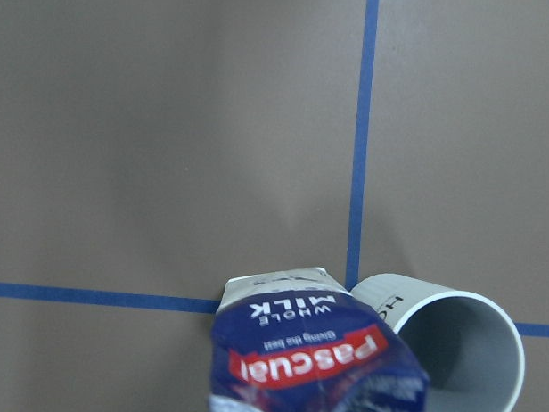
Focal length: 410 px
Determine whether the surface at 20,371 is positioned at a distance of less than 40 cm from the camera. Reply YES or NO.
YES
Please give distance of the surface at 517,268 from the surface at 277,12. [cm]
Straight line: 27.8 cm.
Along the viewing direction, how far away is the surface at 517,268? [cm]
33.4 cm or so.
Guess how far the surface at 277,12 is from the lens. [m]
0.316 m.
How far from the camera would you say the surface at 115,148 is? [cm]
The camera is 30.0 cm from the surface at 115,148.
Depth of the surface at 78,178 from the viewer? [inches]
11.7 in.
